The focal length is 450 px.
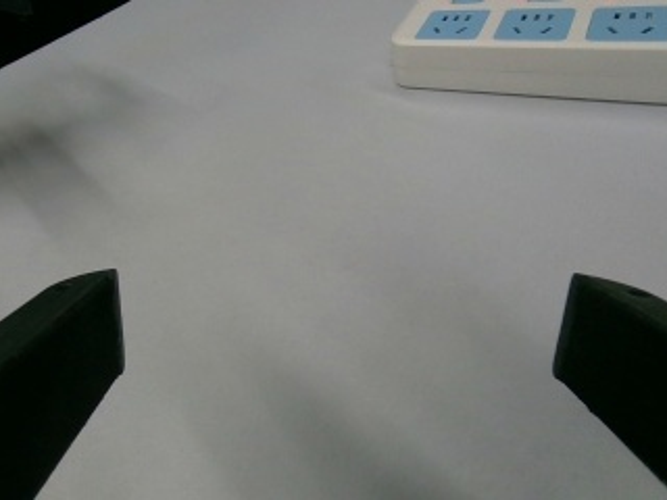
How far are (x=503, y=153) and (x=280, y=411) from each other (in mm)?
161

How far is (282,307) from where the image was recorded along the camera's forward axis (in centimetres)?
19.5

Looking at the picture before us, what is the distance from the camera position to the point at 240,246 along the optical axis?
22.3 centimetres

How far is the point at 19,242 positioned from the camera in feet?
0.850

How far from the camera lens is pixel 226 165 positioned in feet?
0.876

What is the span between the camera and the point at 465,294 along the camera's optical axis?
18.4 cm

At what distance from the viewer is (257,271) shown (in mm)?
210

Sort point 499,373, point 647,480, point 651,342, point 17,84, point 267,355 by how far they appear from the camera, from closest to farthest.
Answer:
point 651,342, point 647,480, point 499,373, point 267,355, point 17,84

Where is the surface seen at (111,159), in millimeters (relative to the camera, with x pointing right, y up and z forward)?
(-153, 62, 299)

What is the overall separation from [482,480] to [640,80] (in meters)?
0.198

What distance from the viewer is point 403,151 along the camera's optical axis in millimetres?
245

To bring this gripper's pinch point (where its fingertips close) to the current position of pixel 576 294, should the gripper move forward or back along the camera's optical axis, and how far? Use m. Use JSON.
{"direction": "back", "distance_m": 0.026}

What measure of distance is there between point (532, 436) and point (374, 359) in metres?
0.056

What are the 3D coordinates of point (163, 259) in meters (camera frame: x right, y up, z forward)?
(-0.088, -0.005, 0.227)

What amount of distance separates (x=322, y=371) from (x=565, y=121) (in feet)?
0.571

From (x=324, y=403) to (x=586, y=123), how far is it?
18.4cm

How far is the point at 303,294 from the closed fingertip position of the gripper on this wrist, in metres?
0.087

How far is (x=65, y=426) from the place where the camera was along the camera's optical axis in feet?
0.214

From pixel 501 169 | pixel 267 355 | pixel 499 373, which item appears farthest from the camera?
pixel 501 169

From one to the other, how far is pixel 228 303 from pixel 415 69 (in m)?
0.173

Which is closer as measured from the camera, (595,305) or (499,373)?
(595,305)

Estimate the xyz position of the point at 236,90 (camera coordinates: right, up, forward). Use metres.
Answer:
(-0.070, 0.116, 0.323)

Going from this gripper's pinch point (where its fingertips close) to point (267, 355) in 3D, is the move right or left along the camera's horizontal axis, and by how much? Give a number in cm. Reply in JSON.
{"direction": "left", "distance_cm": 2.5}

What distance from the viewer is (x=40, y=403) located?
0.199ft

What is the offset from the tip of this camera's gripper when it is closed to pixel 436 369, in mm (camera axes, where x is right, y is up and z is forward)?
(38, -36, 53)

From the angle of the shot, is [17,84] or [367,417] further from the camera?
[17,84]

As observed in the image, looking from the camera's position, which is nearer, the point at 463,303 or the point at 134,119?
the point at 463,303
